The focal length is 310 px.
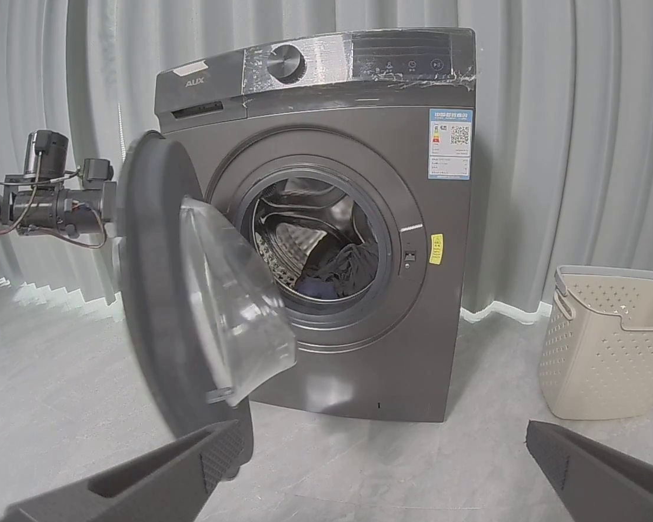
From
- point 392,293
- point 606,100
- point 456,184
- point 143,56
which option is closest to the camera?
point 456,184

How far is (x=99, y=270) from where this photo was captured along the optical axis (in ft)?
4.247

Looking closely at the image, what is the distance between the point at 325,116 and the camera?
1.530 ft

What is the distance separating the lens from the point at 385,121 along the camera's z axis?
1.457 ft

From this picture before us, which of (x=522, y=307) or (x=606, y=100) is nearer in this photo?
(x=606, y=100)

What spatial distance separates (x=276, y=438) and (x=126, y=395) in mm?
559

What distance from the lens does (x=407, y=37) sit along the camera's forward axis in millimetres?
387

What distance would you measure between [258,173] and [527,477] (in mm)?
849

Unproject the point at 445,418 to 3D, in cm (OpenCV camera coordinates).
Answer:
(29.9, 41.3, 69.2)

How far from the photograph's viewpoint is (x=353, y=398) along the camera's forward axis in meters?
0.698

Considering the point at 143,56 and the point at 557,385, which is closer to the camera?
the point at 557,385

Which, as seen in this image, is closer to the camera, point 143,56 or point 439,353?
point 439,353

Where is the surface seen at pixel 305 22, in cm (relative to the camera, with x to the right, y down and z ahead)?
(-9.3, -76.5, 84.3)

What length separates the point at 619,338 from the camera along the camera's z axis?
1.507 ft

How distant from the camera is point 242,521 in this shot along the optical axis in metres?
0.507

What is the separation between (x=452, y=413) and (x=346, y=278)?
0.458 m

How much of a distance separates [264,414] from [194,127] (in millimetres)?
717

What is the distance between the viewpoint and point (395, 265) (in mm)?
541

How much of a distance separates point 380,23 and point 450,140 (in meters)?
0.680

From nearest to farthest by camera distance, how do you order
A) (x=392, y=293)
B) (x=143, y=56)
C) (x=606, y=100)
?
(x=392, y=293)
(x=606, y=100)
(x=143, y=56)

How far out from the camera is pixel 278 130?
1.650 ft

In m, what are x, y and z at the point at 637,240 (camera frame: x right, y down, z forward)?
(1.210, -0.094, 0.820)

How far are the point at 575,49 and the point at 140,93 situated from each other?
1635mm
